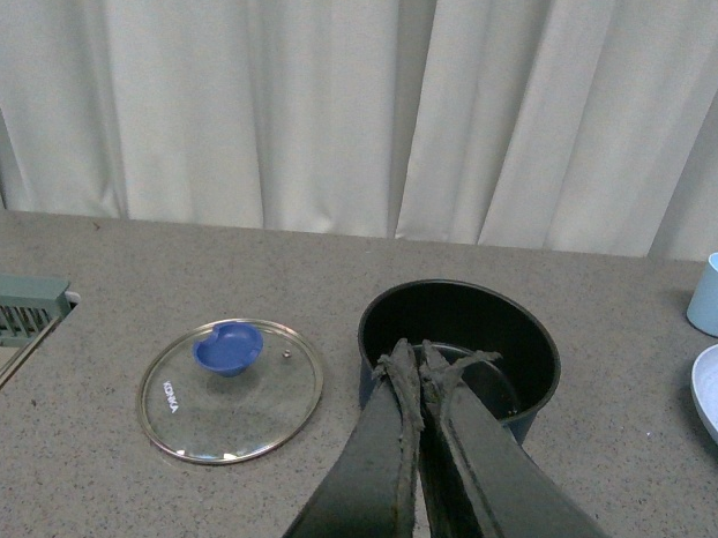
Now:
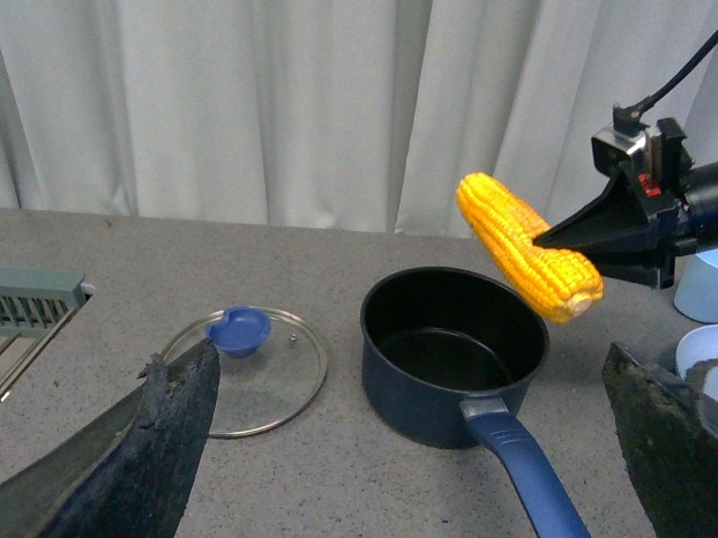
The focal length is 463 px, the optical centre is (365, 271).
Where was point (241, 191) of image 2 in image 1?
[236, 193]
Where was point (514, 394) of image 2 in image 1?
[522, 422]
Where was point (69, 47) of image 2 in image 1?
[53, 42]
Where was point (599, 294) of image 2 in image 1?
moved
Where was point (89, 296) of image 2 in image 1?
[74, 304]
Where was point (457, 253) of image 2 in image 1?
[460, 260]
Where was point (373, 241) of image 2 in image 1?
[372, 247]
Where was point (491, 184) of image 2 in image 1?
moved
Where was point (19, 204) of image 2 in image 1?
[3, 205]
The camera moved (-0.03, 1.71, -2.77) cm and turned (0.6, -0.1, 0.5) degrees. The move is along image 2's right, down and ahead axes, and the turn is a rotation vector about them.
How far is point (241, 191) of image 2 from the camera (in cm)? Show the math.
In image 1: (236, 193)
Lens distortion: small
Corrected for the turn = (236, 193) rotated by (-0.6, 0.1, -0.5) degrees = (236, 199)
Shift in y = 199 − 191 = 8 px, too small to triangulate
Estimated depth ≈ 68.6 cm
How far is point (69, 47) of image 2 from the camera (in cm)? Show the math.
In image 1: (53, 42)
Lens distortion: small
Corrected for the turn = (53, 42) rotated by (-0.6, 0.1, -0.5) degrees = (54, 51)
Shift in x = 54 − 69 = -15 px
Pixels from centre = 54 − 365 = -311 px
Depth = (focal length × move right − pixels from centre × move ahead) ÷ shift = (463 × (-0.03) − (-311) × (-2.77)) ÷ (-15) = (-13.89 − 861.47) ÷ (-15) = -875.36 ÷ (-15) = 58.4 cm
